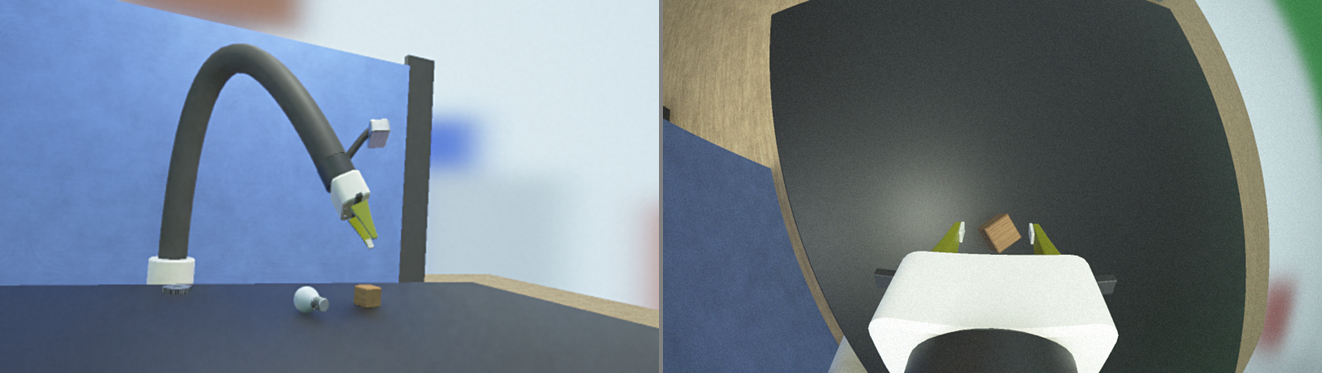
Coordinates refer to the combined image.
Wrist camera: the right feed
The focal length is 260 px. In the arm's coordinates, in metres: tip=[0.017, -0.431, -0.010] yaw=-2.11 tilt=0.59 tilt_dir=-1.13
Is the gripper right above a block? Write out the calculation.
Block: at (999, 232)
Going straight down, the gripper lands at: (966, 224)
Error right in the image ≈ 0.025 m
Error up in the image ≈ -0.007 m
Image right, in the arm's axes = (cos(yaw), sin(yaw)) = (cos(-2.11), sin(-2.11)) = (-0.513, -0.858)
Image up, in the arm's axes = (-sin(yaw), cos(yaw)) = (0.858, -0.513)
Move = error right * image right + error up * image up = 0.025 * (-0.513, -0.858) + (-0.007) * (0.858, -0.513) = (-0.019, -0.018) m
Target = tip + move = (0.017, -0.431) + (-0.019, -0.018) = (-0.002, -0.449) m
Distance to move = sqrt((-0.019)^2 + (-0.018)^2) = 0.026 m
Lined up (within 0.02 m)? 0.026 >= 0.02, so no
